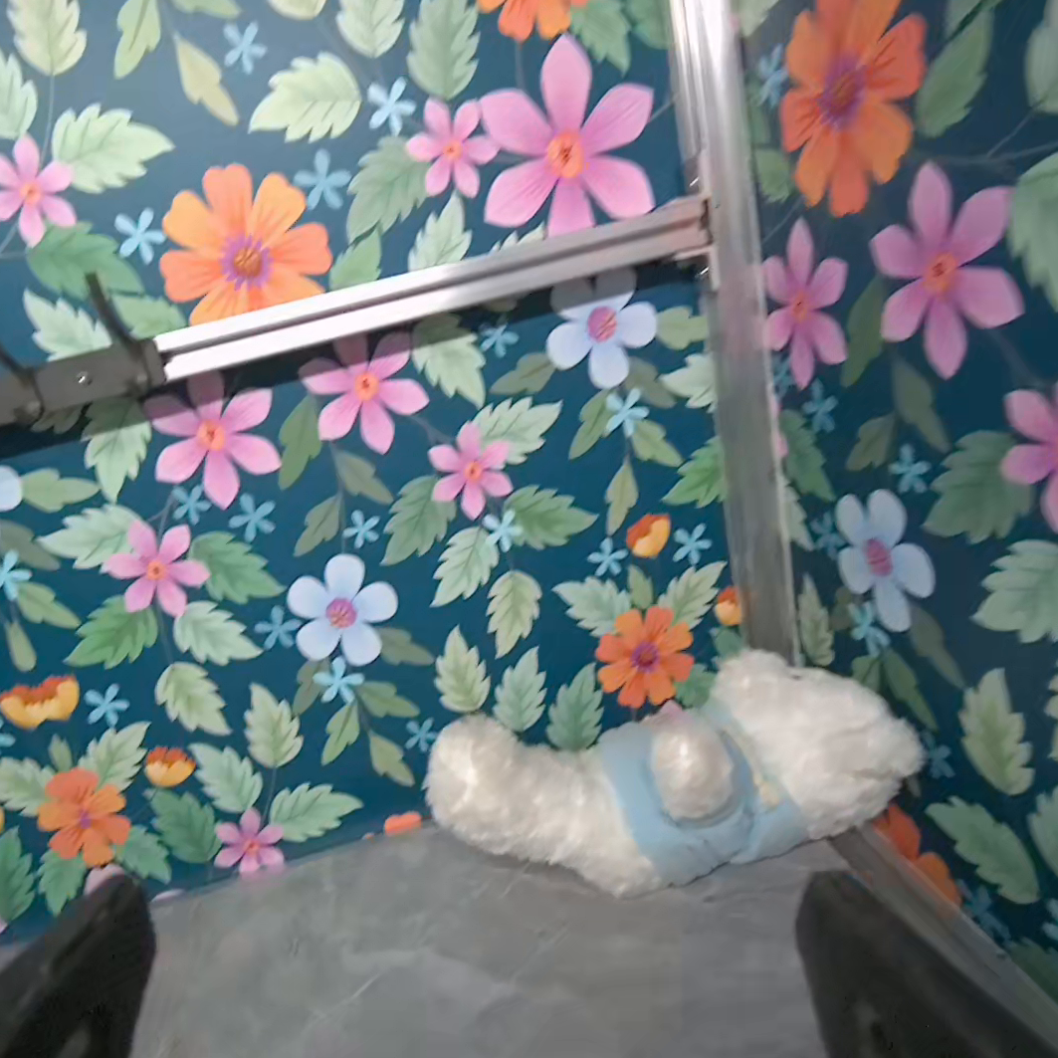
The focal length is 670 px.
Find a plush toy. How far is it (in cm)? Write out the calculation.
Pixel: (709, 786)
Edge pixels: (450, 829), (902, 723)
Size in pixels = sqrt((902 - 450)^2 + (829 - 723)^2) = 464 px
Real size: about 26.4 cm
Depth = focal length * real size / size in pixels = 670 * 26.4 / 464 = 38.1 cm
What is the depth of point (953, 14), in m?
0.301
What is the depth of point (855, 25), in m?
0.357
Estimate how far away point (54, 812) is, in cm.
54.5
